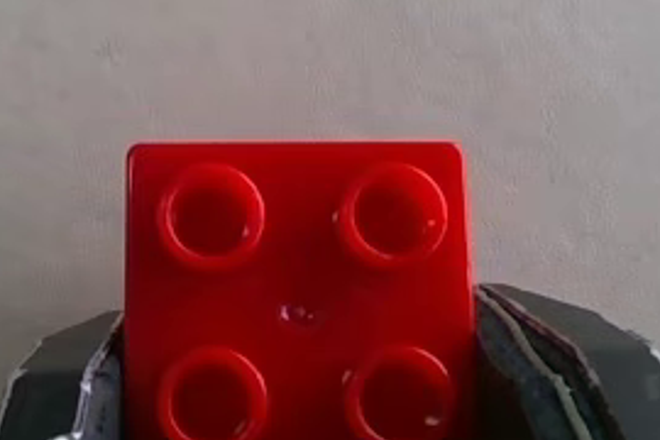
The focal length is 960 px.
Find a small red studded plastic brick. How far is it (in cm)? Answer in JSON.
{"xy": [294, 270], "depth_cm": 8.6}
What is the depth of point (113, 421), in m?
0.08
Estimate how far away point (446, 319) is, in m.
0.09
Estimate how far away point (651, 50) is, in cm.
14.8
